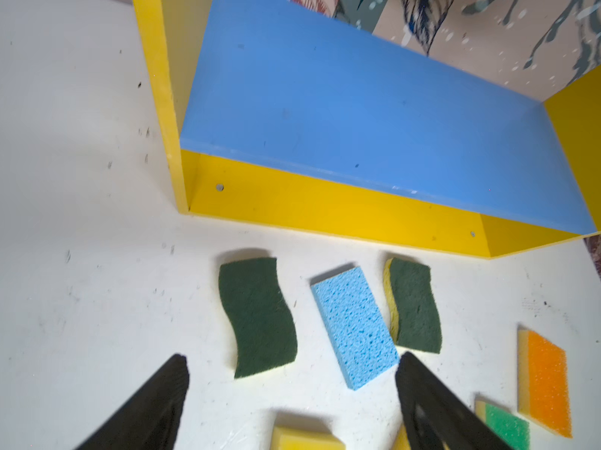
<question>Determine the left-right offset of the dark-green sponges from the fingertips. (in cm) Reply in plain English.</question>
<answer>Around 3.6 centimetres left.</answer>
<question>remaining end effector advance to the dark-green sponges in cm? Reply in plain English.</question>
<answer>About 14.0 centimetres, forward only.</answer>
